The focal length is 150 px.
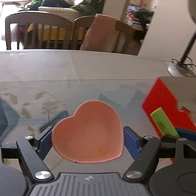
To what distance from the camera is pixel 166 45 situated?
3.223 feet

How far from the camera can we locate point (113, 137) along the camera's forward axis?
0.464 feet

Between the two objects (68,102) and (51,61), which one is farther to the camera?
(51,61)

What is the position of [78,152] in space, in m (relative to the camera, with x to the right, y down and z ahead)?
(-0.017, 0.050, 0.134)

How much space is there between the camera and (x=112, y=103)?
1.368 feet

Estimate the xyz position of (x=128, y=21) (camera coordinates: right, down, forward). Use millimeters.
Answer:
(695, -1694, 3133)

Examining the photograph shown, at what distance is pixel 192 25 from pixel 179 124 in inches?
30.50

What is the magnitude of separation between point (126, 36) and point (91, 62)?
65.4 cm

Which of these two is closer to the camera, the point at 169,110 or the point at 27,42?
the point at 169,110

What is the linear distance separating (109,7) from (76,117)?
206.9 cm

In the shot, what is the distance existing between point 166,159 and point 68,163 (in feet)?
0.733

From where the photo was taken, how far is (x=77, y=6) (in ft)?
5.430

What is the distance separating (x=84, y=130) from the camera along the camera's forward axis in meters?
0.146

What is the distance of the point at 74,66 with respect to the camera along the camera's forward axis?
1.635ft

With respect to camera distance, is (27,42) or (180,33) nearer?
(180,33)

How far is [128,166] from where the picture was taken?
0.292m

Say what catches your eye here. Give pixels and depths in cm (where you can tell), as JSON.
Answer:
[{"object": "pink heart-shaped dish", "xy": [88, 132], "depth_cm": 14.5}, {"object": "table", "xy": [49, 70], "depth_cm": 45.1}, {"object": "red open box", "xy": [162, 105]}]

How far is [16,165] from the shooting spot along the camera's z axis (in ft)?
0.769
